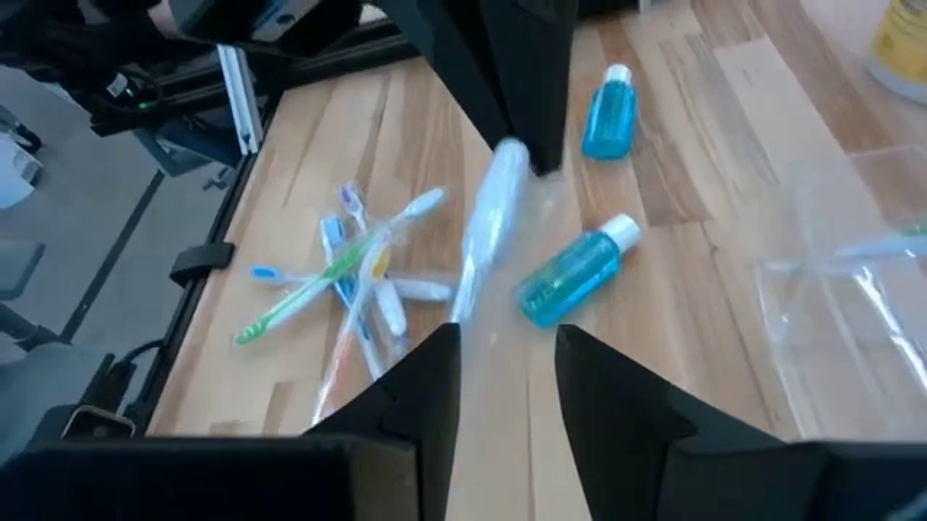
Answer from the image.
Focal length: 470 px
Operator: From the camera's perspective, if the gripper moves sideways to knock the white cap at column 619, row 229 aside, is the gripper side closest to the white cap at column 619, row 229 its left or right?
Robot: Right
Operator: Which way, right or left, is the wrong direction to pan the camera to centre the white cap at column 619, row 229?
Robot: Left
